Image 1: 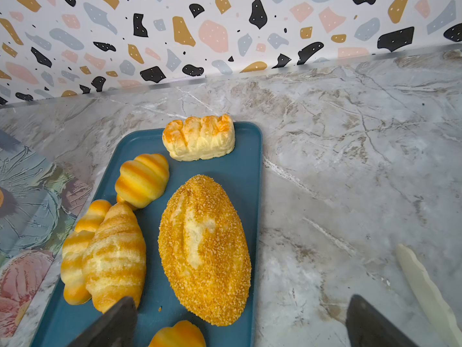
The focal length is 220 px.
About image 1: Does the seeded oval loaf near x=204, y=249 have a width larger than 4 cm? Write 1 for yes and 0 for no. 1
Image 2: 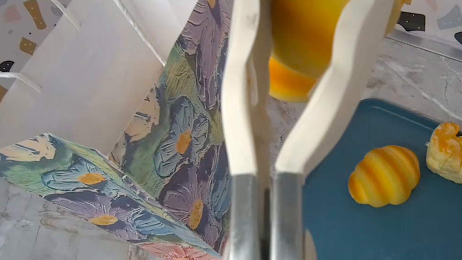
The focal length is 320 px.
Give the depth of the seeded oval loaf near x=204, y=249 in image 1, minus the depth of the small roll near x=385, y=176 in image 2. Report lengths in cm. -16.0 cm.
